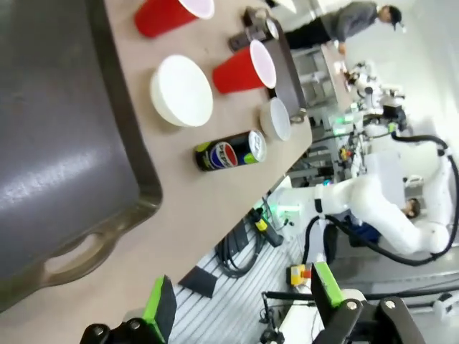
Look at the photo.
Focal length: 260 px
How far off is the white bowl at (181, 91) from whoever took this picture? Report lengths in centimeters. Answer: 36.1 centimeters.
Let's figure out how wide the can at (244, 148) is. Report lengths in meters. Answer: 0.048 meters.
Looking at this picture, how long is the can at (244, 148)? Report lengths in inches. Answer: 4.7 inches.
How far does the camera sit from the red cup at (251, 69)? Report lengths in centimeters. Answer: 45.1 centimeters.
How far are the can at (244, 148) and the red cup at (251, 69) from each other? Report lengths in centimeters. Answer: 17.1 centimeters.
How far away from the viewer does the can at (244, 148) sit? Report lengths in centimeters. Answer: 38.2 centimeters.
